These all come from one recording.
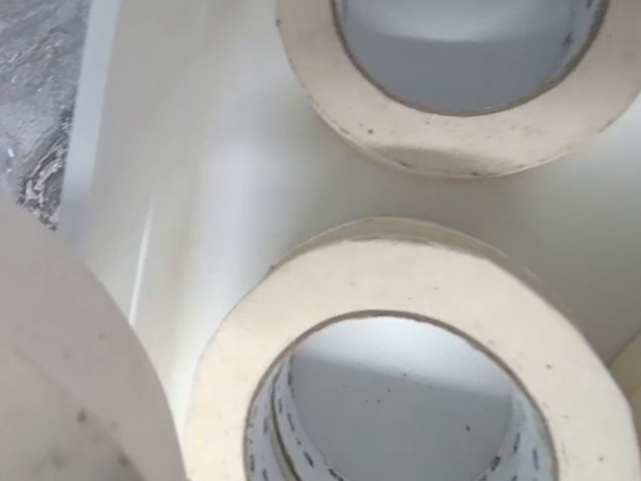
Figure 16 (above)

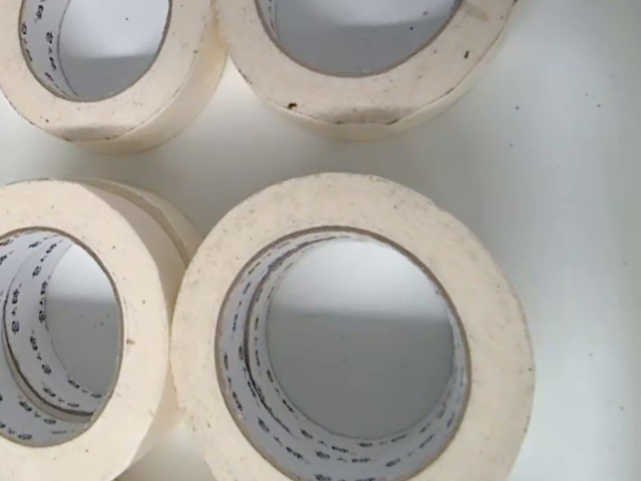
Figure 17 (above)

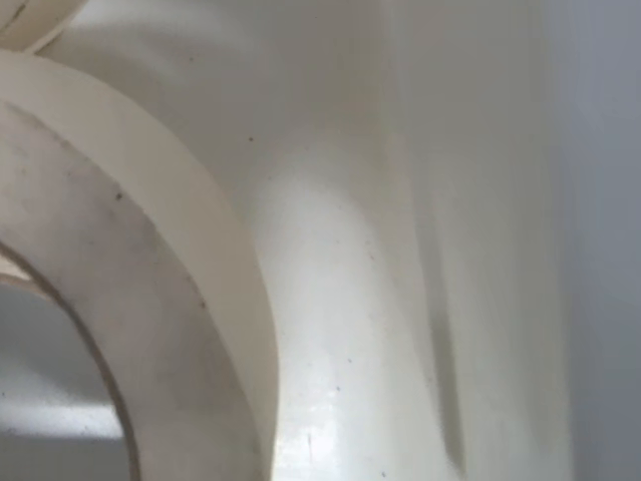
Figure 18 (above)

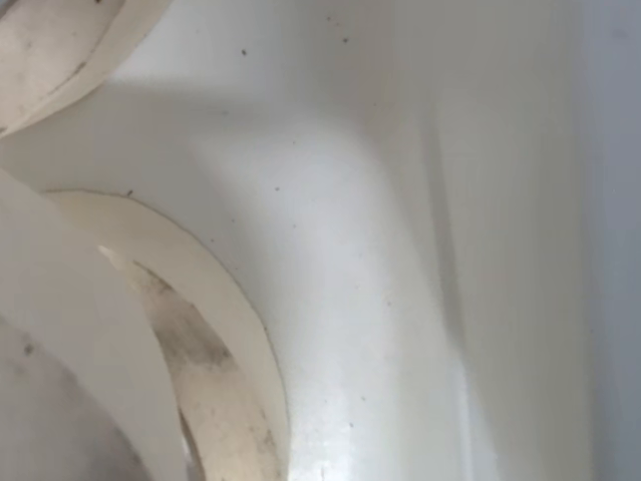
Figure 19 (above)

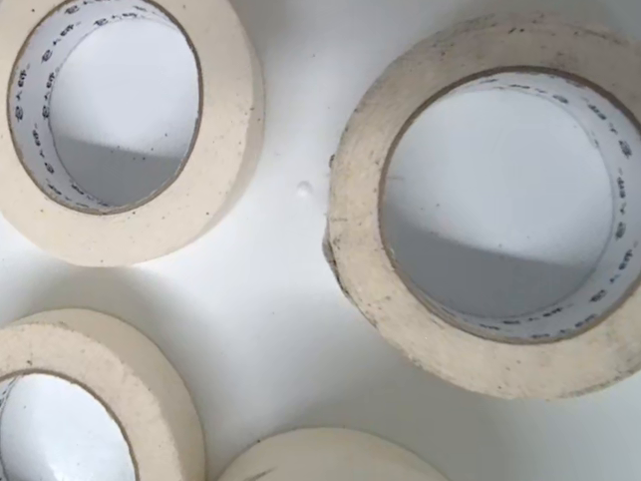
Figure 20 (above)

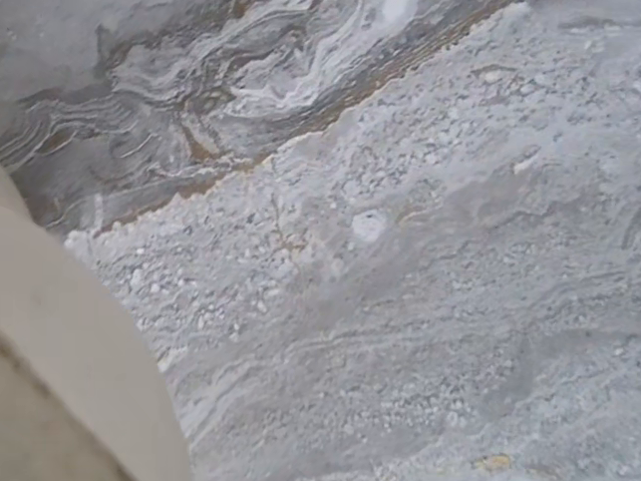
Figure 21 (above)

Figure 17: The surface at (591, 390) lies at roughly 30 centimetres from the camera.
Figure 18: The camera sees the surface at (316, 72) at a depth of 15 centimetres.
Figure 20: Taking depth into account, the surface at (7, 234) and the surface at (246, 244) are 11 centimetres apart.
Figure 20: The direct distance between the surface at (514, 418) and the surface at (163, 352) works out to 13 centimetres.
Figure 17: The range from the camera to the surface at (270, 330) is 31 centimetres.
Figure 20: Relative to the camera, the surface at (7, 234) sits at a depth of 28 centimetres.
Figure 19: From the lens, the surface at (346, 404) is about 18 centimetres away.
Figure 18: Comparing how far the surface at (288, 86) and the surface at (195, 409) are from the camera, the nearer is the surface at (195, 409).
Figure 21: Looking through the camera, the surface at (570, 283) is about 25 centimetres away.
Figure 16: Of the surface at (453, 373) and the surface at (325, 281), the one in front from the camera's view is the surface at (325, 281).
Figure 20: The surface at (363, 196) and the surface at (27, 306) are 15 centimetres apart.
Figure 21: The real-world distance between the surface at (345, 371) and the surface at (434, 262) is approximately 5 centimetres.
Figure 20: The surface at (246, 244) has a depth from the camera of 28 centimetres.
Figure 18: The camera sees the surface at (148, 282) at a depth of 8 centimetres.
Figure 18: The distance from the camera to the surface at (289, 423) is 17 centimetres.
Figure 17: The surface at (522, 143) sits 31 centimetres from the camera.
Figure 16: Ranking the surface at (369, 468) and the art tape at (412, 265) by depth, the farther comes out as the surface at (369, 468).
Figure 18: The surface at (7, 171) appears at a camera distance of 8 centimetres.
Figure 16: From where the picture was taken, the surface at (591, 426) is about 20 centimetres away.
